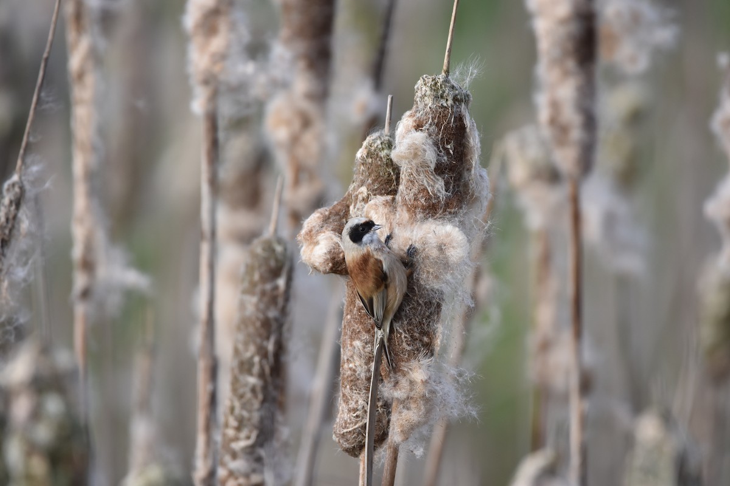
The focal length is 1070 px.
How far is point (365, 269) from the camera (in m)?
0.715
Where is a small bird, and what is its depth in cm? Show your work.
Position in the image: (375, 274)
Endpoints: (358, 218), (392, 366)
Span in pixels = sqrt((392 - 358)^2 + (366 - 218)^2) = 152 px
Real span: about 10.3 cm
Depth = focal length * real span / span in pixels = 1070 * 10.3 / 152 = 72.5 cm
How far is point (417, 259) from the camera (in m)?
0.728
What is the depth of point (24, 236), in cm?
87.9
